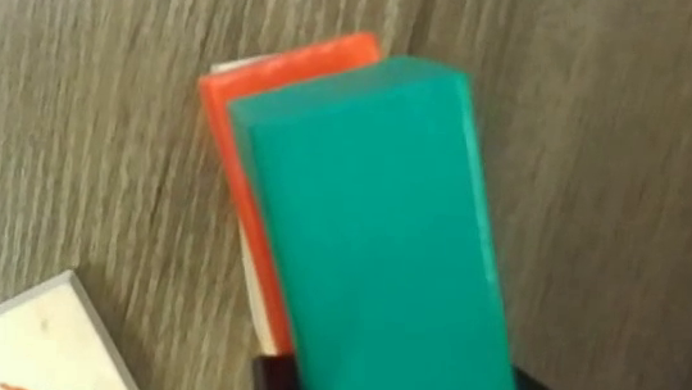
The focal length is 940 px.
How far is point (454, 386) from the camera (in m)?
0.137
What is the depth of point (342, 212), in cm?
12.9
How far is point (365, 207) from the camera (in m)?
0.129
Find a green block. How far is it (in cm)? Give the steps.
Position in the image: (358, 146)
Edge pixels: (287, 310), (493, 256)
Span in pixels = √((493 - 287)² + (310 - 256)²) = 213 px
Physical span ≈ 3.0 cm
Distance from the camera = focal length · physical span / span in pixels = 940 · 3.0 / 213 = 13.2 cm
